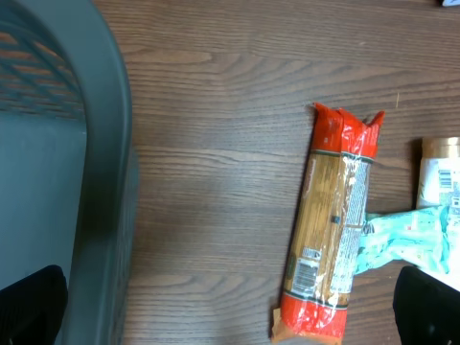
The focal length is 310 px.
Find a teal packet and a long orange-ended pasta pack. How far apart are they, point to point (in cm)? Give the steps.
Teal packet: pixel (406, 235), depth ≈ 38.8 cm
Long orange-ended pasta pack: pixel (310, 315), depth ≈ 37.6 cm
Gap across the image ≈ 15.6 cm
Depth gap = 38.8 − 37.6 = 1.2 cm
Straight-line distance = √(gap across the image² + depth gap²) = √(15.6² + 1.2²) = 15.6 cm
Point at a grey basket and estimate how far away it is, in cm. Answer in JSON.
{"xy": [29, 172], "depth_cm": 36.2}
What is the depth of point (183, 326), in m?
0.40
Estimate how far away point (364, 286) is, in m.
0.42
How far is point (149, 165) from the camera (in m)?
0.39
